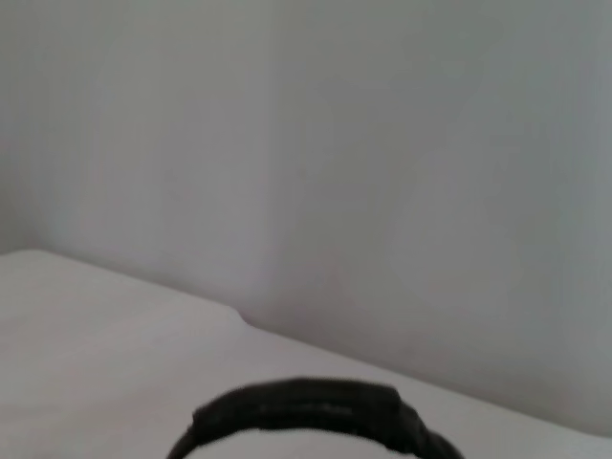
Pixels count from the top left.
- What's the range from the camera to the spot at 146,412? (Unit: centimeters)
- 43.2 cm
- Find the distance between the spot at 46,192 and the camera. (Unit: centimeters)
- 80.3 cm
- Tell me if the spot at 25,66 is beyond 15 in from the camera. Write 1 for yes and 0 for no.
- 1
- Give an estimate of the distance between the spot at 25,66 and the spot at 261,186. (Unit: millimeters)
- 401 mm
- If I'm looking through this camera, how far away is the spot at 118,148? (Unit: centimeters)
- 69.5 cm
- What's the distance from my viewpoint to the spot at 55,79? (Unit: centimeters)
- 72.8 cm
